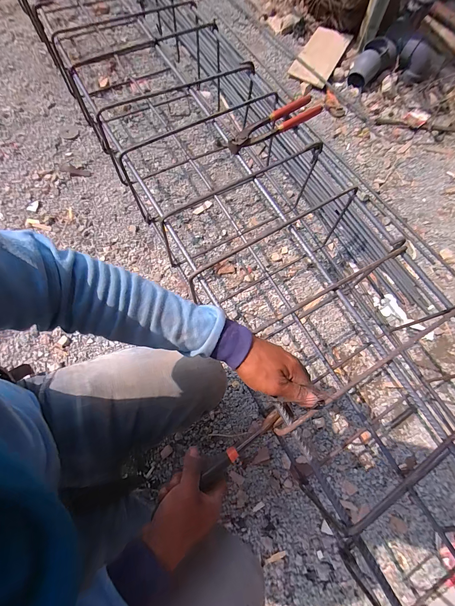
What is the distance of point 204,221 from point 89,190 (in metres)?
0.408

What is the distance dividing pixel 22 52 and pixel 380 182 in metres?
1.505

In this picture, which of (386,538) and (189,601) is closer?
(189,601)

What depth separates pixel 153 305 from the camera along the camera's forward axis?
0.302 metres

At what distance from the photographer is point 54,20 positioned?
1054mm

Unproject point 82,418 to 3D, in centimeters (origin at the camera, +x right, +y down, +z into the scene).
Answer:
(-22.1, 17.6, 40.4)

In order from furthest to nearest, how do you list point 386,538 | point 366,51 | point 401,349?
point 366,51 → point 386,538 → point 401,349

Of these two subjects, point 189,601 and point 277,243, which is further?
point 277,243

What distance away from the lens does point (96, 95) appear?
3.028 ft

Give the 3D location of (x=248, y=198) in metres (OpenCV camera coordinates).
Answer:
(0.075, -0.370, 0.934)

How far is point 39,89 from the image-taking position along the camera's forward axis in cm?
101.0

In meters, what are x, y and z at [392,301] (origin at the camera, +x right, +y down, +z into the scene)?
(0.516, -0.006, 0.827)

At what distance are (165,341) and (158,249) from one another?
0.604m

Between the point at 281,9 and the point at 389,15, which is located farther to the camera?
the point at 281,9

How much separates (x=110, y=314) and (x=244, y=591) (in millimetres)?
372

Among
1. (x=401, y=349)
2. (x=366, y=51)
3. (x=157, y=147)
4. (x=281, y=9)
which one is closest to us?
(x=401, y=349)

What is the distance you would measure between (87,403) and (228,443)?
1.368 ft

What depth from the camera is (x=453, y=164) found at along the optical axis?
3.395ft

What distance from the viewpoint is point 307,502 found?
2.158 feet

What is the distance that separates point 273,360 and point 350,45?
5.204 ft

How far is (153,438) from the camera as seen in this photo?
0.460 meters

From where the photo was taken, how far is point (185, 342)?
0.322 metres

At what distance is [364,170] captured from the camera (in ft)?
3.297
